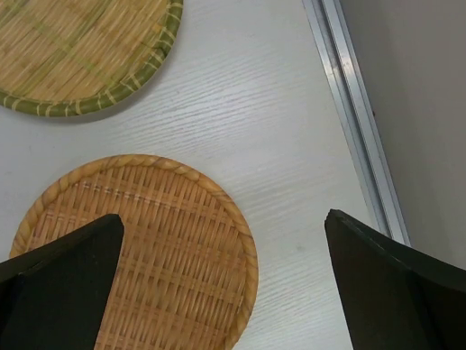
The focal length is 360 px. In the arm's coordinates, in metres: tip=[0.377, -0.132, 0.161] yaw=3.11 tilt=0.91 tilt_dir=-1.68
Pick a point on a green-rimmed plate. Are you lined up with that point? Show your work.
Green-rimmed plate: pixel (55, 28)
Going straight down, the gripper lands at: (213, 204)
Error right in the image ≈ -0.114 m
Error up in the image ≈ 0.128 m
Image right, in the arm's axes = (cos(yaw), sin(yaw)) = (cos(3.11), sin(3.11)) = (-1.000, 0.032)
Image up, in the arm's axes = (-sin(yaw), cos(yaw)) = (-0.032, -1.000)
Move = error right · image right + error up · image up = -0.114 · (-1.000, 0.032) + 0.128 · (-0.032, -1.000) = (0.110, -0.132) m
Goal = tip + move = (0.377, -0.132) + (0.110, -0.132) = (0.487, -0.264) m
Distance to move = √(0.110² + (-0.132)²) = 0.172 m
Lined up (within 0.02 m)? 0.172 ≥ 0.02, so no
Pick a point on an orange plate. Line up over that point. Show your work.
Orange plate: pixel (140, 262)
Going straight down, the gripper lands at: (213, 204)
Error right in the image ≈ -0.056 m
Error up in the image ≈ -0.044 m
Image right, in the arm's axes = (cos(yaw), sin(yaw)) = (cos(3.11), sin(3.11)) = (-1.000, 0.032)
Image up, in the arm's axes = (-sin(yaw), cos(yaw)) = (-0.032, -1.000)
Move = error right · image right + error up · image up = -0.056 · (-1.000, 0.032) + (-0.044) · (-0.032, -1.000) = (0.057, 0.042) m
Goal = tip + move = (0.377, -0.132) + (0.057, 0.042) = (0.434, -0.090) m
Distance to move = √(0.057² + 0.042²) = 0.071 m
Already lined up (within 0.02 m)? 0.071 ≥ 0.02, so no
